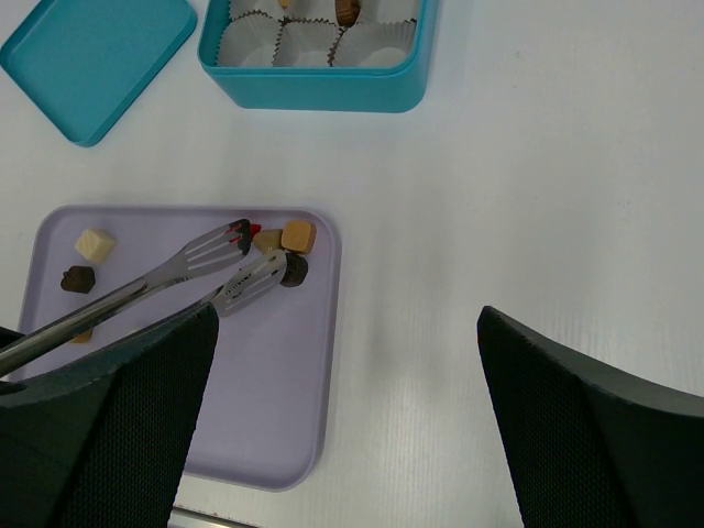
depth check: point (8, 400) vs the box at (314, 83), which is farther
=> The box at (314, 83)
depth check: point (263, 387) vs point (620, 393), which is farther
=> Point (263, 387)
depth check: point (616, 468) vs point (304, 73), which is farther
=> Point (304, 73)
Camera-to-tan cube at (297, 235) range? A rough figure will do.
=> 35 centimeters
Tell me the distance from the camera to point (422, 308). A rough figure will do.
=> 33 centimeters
